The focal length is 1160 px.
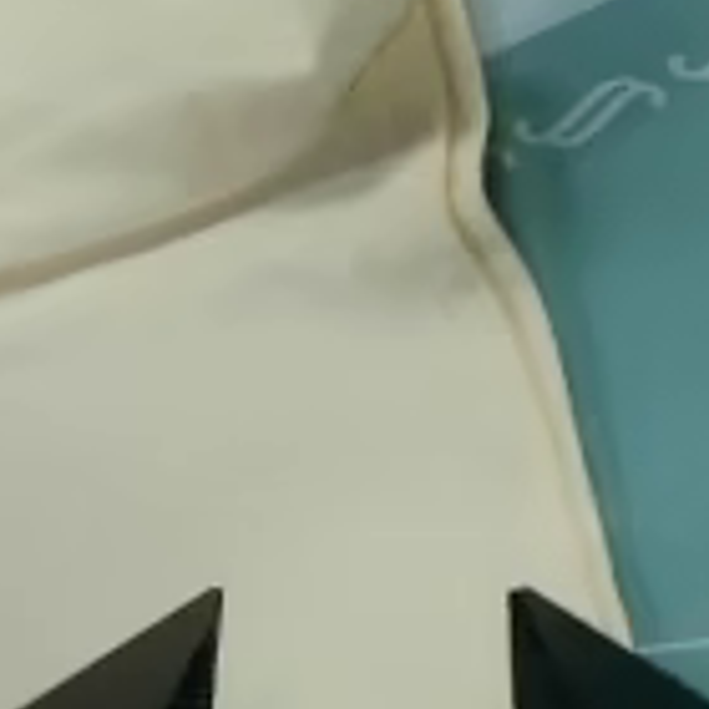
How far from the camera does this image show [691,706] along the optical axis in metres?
0.144

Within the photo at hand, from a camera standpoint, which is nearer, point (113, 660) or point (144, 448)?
point (113, 660)

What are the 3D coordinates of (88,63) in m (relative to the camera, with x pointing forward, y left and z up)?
(0.314, 0.071, 0.078)

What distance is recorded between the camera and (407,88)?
26.4 centimetres

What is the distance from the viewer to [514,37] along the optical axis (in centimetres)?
24.6

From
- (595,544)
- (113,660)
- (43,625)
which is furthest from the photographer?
(43,625)

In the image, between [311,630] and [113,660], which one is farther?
[311,630]

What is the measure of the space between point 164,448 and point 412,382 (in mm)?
86

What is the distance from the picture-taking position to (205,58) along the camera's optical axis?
0.970 feet

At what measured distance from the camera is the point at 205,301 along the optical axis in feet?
1.020

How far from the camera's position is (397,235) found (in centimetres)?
27.4

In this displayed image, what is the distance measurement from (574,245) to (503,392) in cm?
3.8

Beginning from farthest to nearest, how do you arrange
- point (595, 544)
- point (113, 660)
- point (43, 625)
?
point (43, 625)
point (595, 544)
point (113, 660)

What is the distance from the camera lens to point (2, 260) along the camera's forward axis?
1.115 feet

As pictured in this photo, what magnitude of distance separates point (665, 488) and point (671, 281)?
0.046 m

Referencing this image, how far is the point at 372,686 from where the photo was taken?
12.22 inches

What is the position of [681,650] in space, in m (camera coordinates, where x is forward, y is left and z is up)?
(0.258, -0.073, -0.066)

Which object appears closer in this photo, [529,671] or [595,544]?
[529,671]

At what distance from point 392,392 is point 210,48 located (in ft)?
0.322

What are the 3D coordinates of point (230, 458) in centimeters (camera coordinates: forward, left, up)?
(31.7, 3.4, -2.8)

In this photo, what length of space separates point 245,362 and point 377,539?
5.8 cm

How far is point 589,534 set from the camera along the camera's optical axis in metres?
0.261
